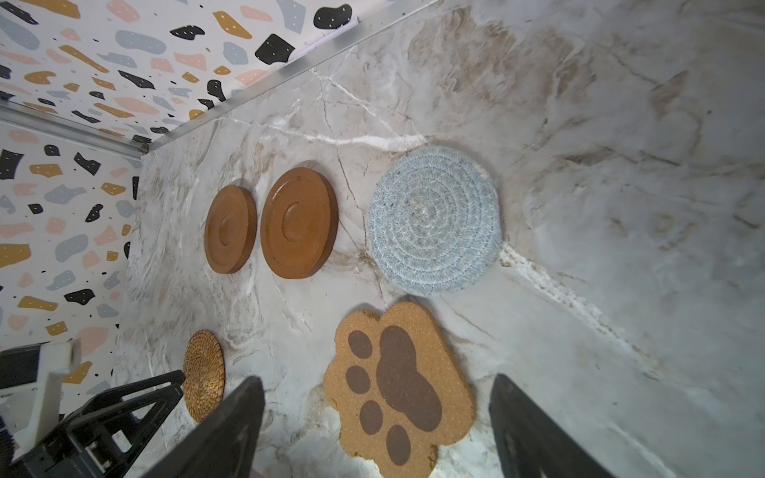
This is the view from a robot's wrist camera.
Input: closest to fingertips? the paw-shaped coaster at 397,389 / the patterned coaster at 203,361
A. the paw-shaped coaster
B. the patterned coaster
Output: A.
Input: Should the end effector go left or right so it's aligned with the blue woven round?
A. left
B. right
Output: B.
Input: What is the forward (approach-axis) distance from the jaw tips to the blue woven round?
A. 0.59 meters
B. 0.34 meters
C. 0.12 meters
D. 0.20 meters
Output: C.
